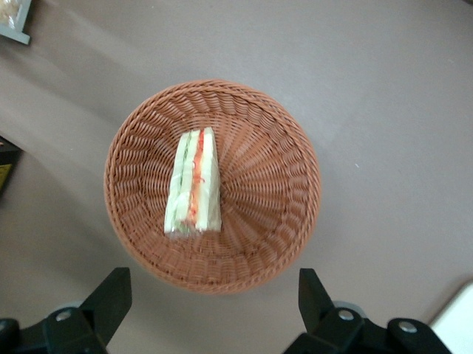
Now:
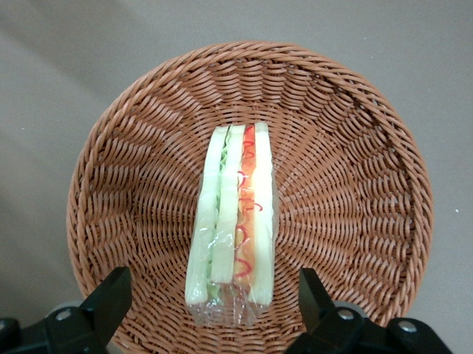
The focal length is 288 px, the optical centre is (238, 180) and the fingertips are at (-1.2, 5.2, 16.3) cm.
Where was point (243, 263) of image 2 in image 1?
[191, 211]
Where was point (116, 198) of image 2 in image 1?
[131, 184]
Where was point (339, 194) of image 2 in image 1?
[268, 164]
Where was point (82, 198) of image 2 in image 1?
[111, 187]
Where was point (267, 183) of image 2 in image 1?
[208, 166]
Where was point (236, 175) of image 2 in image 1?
[191, 163]
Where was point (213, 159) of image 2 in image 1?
[180, 155]
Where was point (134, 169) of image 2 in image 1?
[139, 165]
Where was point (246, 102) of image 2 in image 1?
[201, 114]
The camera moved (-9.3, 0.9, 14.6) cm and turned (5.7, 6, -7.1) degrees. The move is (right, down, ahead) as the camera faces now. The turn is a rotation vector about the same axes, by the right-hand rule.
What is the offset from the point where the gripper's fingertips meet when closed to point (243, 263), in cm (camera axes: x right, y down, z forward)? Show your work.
In image 1: (191, 211)
Lens distortion: small
Without the rotation = (191, 211) rotated by (-5.7, -6, 7.1) degrees = (153, 233)
Shift in x = 153 - 243 = -90 px
Pixels from centre = 153 - 238 = -85 px
Depth = (focal length * move right - pixels from centre * move ahead) / shift = (288 * (-9.3) - (-85) * 14.6) / (-90) = (-2678.4 - (-1241)) / (-90) = -1437.4 / (-90) = 16.0 cm
Right of the camera = (x - centre x) * depth / focal length = (243 - 238) * 16.0 / 288 = 0.3 cm
Down from the camera = (y - centre y) * depth / focal length = (263 - 180) * 16.0 / 288 = 4.6 cm
From the fingertips = (right, down, depth) - fingertips = (0.3, 4.6, 16.0) - (-1.2, 5.2, 16.3) = (1.5, -0.6, -0.3) cm
Would the fingertips close on that exact spot? yes
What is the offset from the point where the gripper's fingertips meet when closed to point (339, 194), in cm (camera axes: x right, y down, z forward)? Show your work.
In image 1: (268, 164)
Lens distortion: small
Without the rotation = (268, 164) rotated by (-5.7, -6, 7.1) degrees = (238, 195)
Shift in x = 238 - 339 = -101 px
Pixels from centre = 238 - 238 = 0 px
Depth = (focal length * move right - pixels from centre * move ahead) / shift = (288 * (-9.3) - 0 * 14.6) / (-101) = (-2678.4 - 0) / (-101) = -2678.4 / (-101) = 26.5 cm
Right of the camera = (x - centre x) * depth / focal length = (339 - 238) * 26.5 / 288 = 9.3 cm
Down from the camera = (y - centre y) * depth / focal length = (194 - 180) * 26.5 / 288 = 1.3 cm
From the fingertips = (right, down, depth) - fingertips = (9.3, 1.3, 26.5) - (-1.2, 5.2, 16.3) = (10.5, -3.9, 10.2) cm
Would the fingertips close on that exact spot? no
